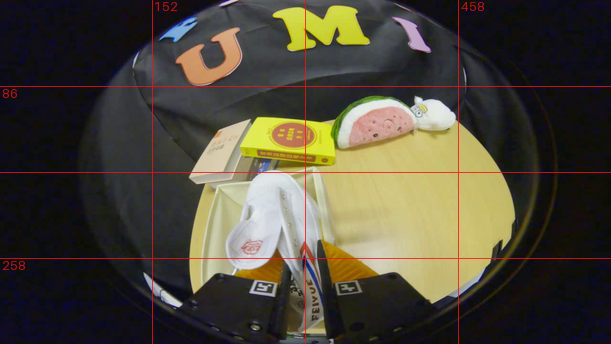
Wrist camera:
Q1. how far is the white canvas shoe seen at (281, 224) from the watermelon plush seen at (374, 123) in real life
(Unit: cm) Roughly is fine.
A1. Approximately 40 centimeters.

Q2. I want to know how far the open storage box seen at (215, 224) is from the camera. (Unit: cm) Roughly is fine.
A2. Estimated at 21 centimeters.

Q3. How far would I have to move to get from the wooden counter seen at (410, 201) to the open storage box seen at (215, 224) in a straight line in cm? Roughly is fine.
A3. Somewhere around 41 centimeters.

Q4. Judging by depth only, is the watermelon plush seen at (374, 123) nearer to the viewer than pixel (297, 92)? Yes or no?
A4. Yes.

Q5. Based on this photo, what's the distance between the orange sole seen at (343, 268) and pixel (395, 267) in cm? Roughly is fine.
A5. Around 24 centimeters.

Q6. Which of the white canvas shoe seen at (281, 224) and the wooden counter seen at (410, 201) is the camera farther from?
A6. The wooden counter is farther.

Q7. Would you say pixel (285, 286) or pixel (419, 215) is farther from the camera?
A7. Pixel (419, 215), I'd say.

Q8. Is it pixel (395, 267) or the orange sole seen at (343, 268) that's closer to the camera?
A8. It looks like the orange sole seen at (343, 268) is nearer.

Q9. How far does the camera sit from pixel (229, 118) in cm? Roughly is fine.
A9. It's roughly 62 centimeters from the lens.

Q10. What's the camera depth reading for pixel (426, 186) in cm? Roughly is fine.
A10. It's 32 centimeters away.

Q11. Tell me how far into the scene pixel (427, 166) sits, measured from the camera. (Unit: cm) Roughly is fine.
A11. Approximately 35 centimeters.

